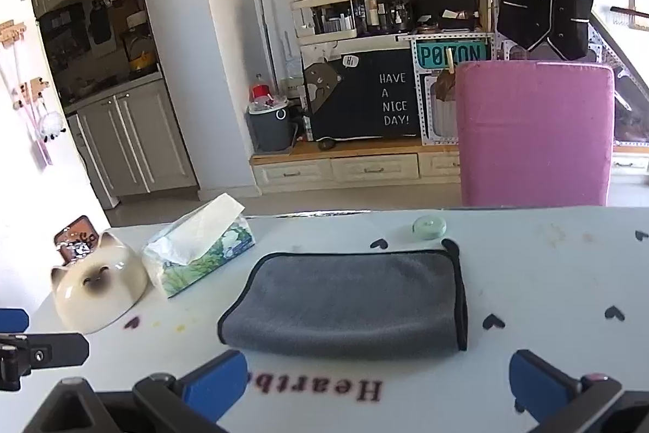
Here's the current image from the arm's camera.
how long the grey towel at (356,306) is? Roughly is fine. Tell me briefly.
Around 30cm, longest side.
Which is nearer in depth, the grey towel at (356,306) or the tissue box at (213,235)? Tell me briefly.
The grey towel sits closer.
